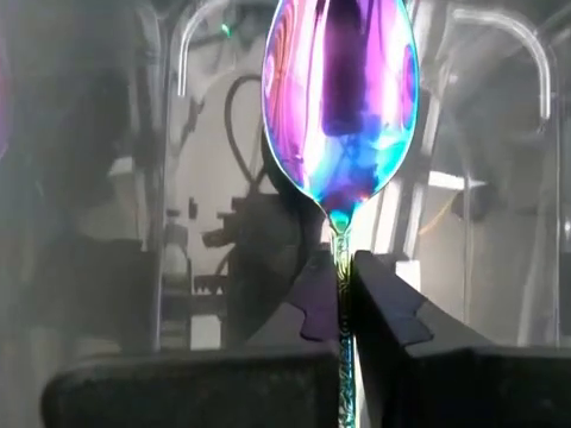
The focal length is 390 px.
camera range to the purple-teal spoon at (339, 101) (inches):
4
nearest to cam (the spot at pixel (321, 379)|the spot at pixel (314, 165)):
spot at pixel (321, 379)
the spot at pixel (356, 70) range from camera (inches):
3
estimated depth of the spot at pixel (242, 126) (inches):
5
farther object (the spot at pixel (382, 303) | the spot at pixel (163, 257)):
spot at pixel (163, 257)
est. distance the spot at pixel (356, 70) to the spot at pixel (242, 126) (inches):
2
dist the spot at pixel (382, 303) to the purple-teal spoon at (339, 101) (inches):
2
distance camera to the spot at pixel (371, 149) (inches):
4
